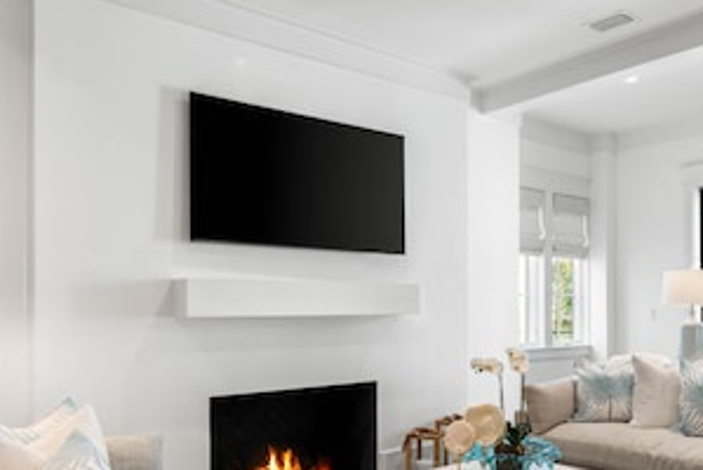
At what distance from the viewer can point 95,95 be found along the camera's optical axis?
3.35 metres

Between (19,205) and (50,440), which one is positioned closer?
(50,440)

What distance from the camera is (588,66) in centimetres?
415

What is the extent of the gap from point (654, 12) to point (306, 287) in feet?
7.42

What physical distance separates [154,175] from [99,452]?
6.16 feet

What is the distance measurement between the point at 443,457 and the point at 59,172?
244 centimetres

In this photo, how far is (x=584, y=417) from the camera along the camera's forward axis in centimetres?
400

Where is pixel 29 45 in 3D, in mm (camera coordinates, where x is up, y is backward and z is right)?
(785, -3349, -1337)

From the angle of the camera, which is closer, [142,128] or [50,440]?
[50,440]

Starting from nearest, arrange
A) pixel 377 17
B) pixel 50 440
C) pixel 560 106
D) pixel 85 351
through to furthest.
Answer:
pixel 50 440 < pixel 85 351 < pixel 377 17 < pixel 560 106

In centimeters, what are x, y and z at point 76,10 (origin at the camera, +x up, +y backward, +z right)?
(94, -334, -114)

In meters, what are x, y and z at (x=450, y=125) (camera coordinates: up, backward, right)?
(0.68, -4.53, 0.65)

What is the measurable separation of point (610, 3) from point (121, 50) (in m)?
2.31

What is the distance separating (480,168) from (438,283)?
0.95 m

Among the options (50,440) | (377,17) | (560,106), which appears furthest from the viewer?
(560,106)

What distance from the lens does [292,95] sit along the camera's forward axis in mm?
3905

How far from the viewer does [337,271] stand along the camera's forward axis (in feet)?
13.0

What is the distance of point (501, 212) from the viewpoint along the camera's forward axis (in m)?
4.89

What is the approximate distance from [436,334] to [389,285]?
1.81 ft

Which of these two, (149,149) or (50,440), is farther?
(149,149)

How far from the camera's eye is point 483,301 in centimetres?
472

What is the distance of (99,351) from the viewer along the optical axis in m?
3.25

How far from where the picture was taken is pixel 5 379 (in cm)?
315
